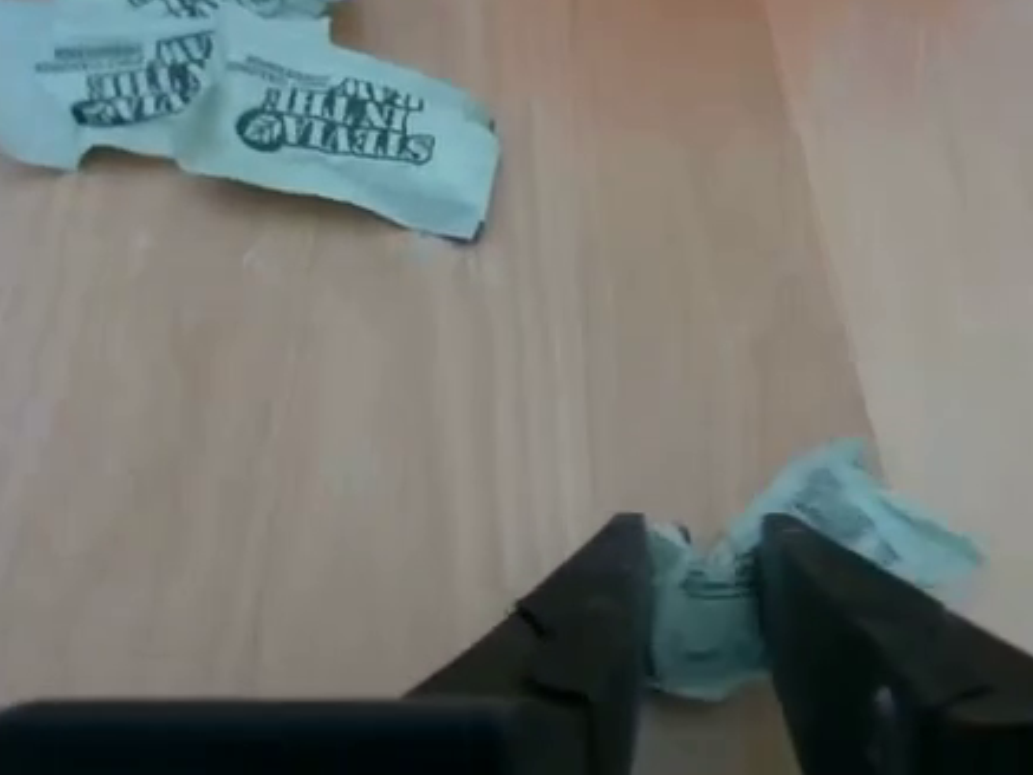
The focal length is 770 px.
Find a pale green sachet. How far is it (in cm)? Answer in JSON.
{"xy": [325, 124], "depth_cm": 13.9}
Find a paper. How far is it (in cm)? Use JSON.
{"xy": [823, 490], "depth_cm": 11.0}
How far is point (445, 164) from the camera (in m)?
0.141
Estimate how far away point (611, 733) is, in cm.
6.6
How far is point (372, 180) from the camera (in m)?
0.138
